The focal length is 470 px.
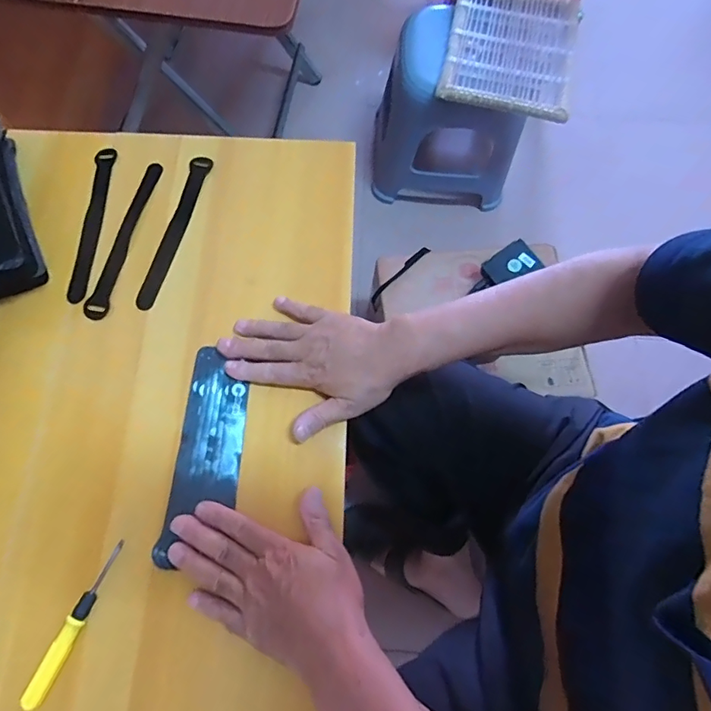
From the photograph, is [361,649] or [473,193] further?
[473,193]

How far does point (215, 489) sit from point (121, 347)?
176 millimetres

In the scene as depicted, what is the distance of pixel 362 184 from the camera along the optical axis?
1.07 metres

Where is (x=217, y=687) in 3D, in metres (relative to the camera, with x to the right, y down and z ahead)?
(-0.113, 0.266, 0.403)

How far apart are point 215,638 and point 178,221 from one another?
1.361ft

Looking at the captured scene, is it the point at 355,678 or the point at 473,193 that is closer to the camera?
the point at 355,678

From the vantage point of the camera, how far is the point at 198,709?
39.6 centimetres

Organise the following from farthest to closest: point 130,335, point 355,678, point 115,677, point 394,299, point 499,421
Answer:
point 394,299 → point 499,421 → point 130,335 → point 115,677 → point 355,678

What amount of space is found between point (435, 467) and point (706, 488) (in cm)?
35.4

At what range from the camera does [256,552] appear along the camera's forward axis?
40.7 centimetres

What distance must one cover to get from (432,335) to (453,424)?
20.6 cm

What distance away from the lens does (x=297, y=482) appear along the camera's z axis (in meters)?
0.47

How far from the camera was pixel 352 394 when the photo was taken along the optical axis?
0.44 m

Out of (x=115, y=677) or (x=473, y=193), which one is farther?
(x=473, y=193)

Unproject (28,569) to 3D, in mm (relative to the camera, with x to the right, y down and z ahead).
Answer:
(-289, 186, 420)

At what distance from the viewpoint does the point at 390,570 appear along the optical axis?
2.777 feet

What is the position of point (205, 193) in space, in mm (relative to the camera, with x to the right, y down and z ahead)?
(-176, -191, 529)

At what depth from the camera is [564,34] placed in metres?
0.84

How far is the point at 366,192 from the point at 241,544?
0.87 metres

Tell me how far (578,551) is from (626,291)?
0.21 metres

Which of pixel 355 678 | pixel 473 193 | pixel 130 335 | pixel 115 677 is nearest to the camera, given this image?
pixel 355 678

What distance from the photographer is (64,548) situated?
1.392ft

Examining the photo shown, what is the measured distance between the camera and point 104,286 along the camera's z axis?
0.49 m
